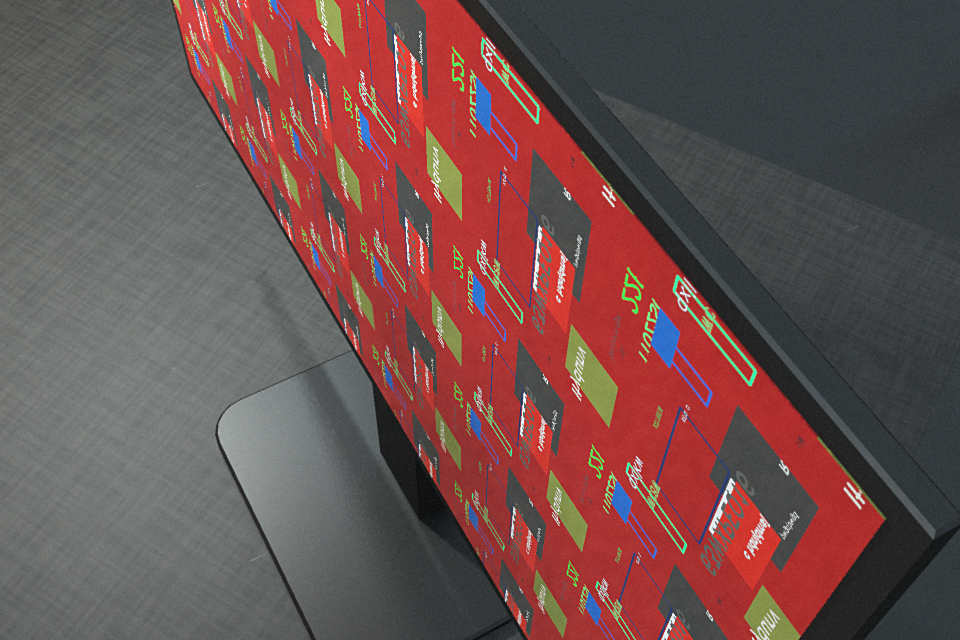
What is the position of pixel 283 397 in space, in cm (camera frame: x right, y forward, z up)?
(-13.2, 76.1, -5.2)

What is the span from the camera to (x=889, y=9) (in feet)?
6.819

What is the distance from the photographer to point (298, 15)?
1.459 feet

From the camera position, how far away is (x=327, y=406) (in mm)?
758

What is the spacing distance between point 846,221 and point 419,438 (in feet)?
1.506

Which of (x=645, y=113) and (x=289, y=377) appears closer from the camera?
(x=289, y=377)

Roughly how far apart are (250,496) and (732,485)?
19.76 inches

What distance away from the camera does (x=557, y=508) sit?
1.313ft

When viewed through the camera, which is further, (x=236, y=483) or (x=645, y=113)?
(x=645, y=113)

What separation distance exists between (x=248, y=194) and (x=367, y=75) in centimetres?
50.2

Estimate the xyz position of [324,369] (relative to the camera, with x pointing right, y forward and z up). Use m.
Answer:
(-0.106, 0.774, -0.034)

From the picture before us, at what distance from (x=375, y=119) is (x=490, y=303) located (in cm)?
8.5

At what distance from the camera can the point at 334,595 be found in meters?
0.682

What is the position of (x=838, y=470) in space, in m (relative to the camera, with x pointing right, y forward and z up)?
(0.070, 0.222, -0.029)

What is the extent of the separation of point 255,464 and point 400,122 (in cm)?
40.2

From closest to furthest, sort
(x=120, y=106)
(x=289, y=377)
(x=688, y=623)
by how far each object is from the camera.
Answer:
(x=688, y=623) → (x=289, y=377) → (x=120, y=106)

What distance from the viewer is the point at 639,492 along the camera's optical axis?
0.323 meters

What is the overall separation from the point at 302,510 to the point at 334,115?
1.088 ft

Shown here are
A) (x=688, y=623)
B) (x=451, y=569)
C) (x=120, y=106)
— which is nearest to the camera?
(x=688, y=623)

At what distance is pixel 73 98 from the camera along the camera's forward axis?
0.934 meters

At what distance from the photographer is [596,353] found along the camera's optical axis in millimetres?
309

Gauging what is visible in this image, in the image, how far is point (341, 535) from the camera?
70.5 cm
